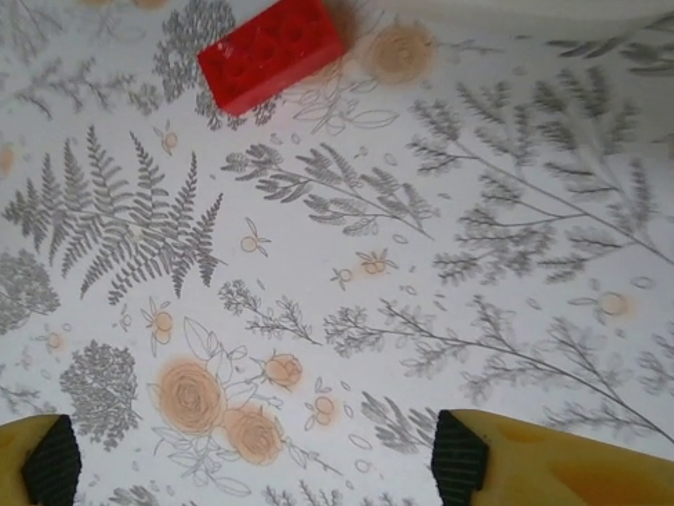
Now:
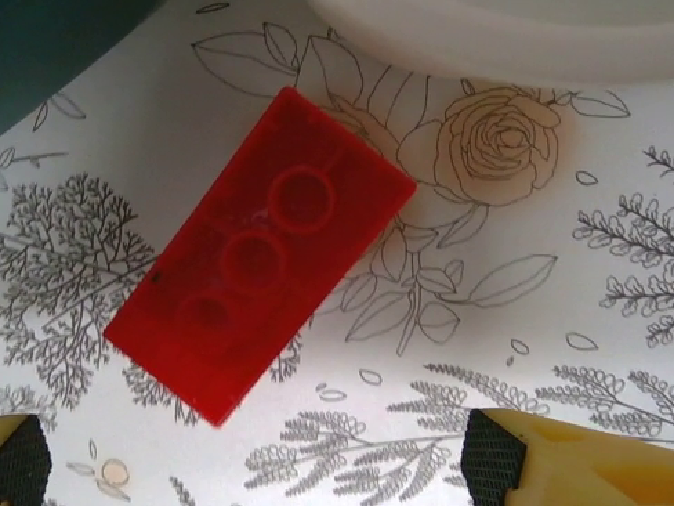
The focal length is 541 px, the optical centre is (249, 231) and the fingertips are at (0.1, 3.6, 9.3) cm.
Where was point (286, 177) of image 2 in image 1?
[290, 19]
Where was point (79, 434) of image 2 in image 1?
[165, 116]
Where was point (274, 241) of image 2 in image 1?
[275, 44]
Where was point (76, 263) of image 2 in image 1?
[201, 38]
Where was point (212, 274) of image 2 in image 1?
[246, 49]
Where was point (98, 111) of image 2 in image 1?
out of view
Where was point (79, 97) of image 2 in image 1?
out of view
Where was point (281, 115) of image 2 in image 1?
out of view
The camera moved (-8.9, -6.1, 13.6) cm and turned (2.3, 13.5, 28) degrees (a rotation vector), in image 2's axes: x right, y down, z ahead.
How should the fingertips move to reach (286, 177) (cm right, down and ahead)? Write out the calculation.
Same point in image 1: (290, 19)
Lens distortion: small
Without the rotation = (290, 19) rotated by (-2.3, -13.5, -28) degrees = (65, 73)
Shift in x = 65 − 286 = -221 px
Pixels from centre = 65 − 249 = -184 px
Depth = (focal length × move right − pixels from centre × move ahead) ÷ shift = (541 × (-8.9) − (-184) × 13.6) ÷ (-221) = (-4814.9 − (-2502.4)) ÷ (-221) = -2312.5 ÷ (-221) = 10.5 cm
Right of the camera = (x − centre x) × depth ÷ focal length = (286 − 249) × 10.5 ÷ 541 = 0.7 cm
Down from the camera = (y − centre y) × depth ÷ focal length = (177 − 231) × 10.5 ÷ 541 = -1.0 cm
Offset = (right, down, depth) − fingertips = (0.7, -1.0, 10.5) − (0.1, 3.6, 9.3) = (0.6, -4.6, 1.2) cm
Between the fingers? no
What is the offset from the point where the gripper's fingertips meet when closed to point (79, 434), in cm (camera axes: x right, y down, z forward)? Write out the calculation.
Same point in image 1: (165, 116)
Lens distortion: small
Without the rotation = (165, 116) rotated by (-2.3, -13.5, -28) degrees = (-11, 218)
Shift in y = 218 − 434 = -216 px
Pixels from centre = 218 − 231 = -13 px
Depth = (focal length × move down − pixels from centre × move ahead) ÷ shift = (541 × (-6.1) − (-13) × 13.6) ÷ (-216) = (-3300.1 − (-176.8)) ÷ (-216) = -3123.3 ÷ (-216) = 14.5 cm
Right of the camera = (x − centre x) × depth ÷ focal length = (79 − 249) × 14.5 ÷ 541 = -4.6 cm
Down from the camera = (y − centre y) × depth ÷ focal length = (434 − 231) × 14.5 ÷ 541 = 5.4 cm
Offset = (right, down, depth) − fingertips = (-4.6, 5.4, 14.5) − (0.1, 3.6, 9.3) = (-4.7, 1.8, 5.2) cm
Between the fingers? no
